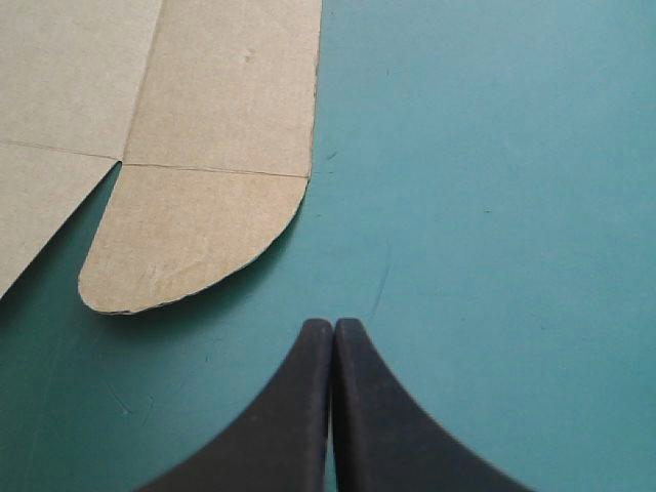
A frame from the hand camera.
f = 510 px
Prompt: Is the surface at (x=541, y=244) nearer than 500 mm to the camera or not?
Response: yes

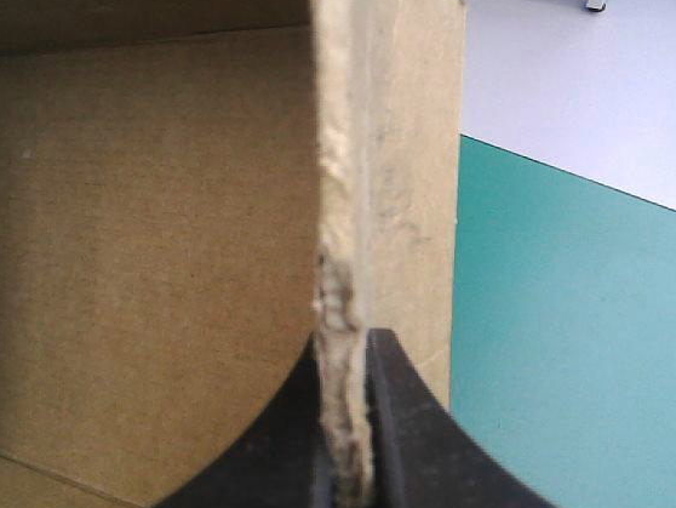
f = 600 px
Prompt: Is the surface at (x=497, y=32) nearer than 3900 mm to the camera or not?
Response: yes

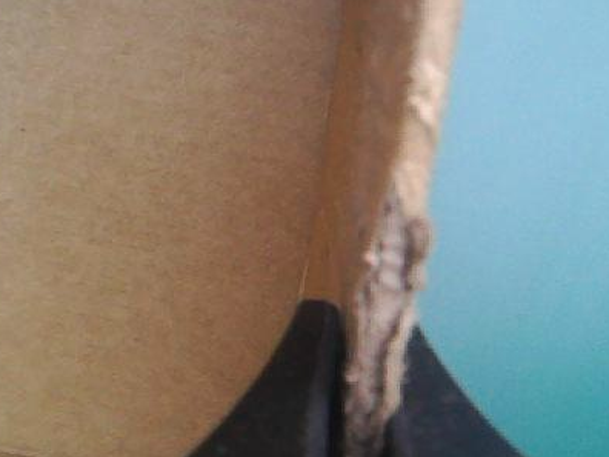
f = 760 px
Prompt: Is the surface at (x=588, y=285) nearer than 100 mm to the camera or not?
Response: no

